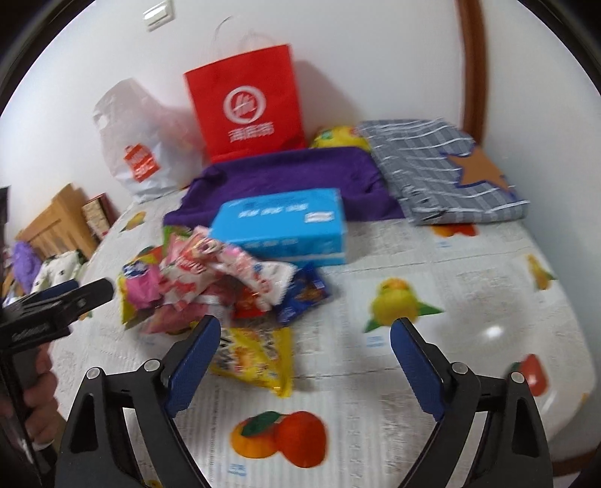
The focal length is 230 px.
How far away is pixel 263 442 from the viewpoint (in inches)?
5.67

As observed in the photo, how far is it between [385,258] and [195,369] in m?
0.241

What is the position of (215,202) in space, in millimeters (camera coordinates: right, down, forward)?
(-168, -100, 405)

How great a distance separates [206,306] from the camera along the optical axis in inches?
8.23

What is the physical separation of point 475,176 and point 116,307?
2.136ft

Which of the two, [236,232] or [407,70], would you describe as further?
[407,70]

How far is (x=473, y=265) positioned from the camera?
238mm

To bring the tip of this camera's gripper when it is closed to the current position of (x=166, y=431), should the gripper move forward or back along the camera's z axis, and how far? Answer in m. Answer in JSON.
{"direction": "back", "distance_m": 0.090}

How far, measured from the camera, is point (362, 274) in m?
0.256

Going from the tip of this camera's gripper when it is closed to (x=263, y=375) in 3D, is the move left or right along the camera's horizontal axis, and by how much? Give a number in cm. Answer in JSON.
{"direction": "left", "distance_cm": 3.2}

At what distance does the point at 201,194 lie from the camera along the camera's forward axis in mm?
406

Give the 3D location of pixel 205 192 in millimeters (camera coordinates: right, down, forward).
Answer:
(-197, -124, 416)

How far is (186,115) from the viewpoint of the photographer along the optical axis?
0.482 metres

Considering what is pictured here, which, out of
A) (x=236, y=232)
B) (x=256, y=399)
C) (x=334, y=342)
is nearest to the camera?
(x=256, y=399)

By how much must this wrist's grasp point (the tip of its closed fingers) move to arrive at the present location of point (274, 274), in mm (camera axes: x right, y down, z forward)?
(-29, -19, 84)

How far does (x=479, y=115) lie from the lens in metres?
0.405

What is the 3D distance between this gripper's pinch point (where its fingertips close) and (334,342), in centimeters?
8.9

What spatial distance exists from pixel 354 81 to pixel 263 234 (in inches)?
18.95

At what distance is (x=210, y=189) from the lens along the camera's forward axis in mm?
431

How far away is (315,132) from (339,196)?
0.296 m

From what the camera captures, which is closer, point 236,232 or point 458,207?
point 236,232

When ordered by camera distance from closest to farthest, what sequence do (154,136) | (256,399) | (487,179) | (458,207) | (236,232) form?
(256,399), (236,232), (458,207), (487,179), (154,136)

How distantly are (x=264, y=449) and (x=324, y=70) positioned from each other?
674 mm

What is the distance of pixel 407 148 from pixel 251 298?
0.425 m

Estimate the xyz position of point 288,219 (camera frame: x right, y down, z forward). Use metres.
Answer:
(-0.018, -0.038, 0.246)

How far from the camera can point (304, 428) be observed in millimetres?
151
